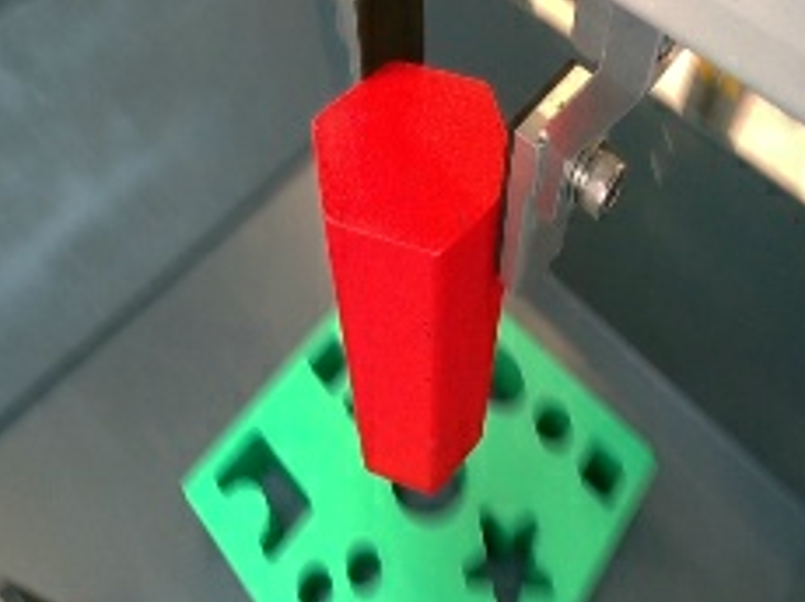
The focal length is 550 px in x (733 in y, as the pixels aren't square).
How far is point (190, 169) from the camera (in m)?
0.50
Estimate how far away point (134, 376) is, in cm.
45.5
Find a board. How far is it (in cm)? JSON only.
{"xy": [421, 547], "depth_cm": 34.4}
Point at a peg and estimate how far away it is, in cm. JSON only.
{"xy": [411, 274], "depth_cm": 11.6}
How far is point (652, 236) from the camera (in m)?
0.39
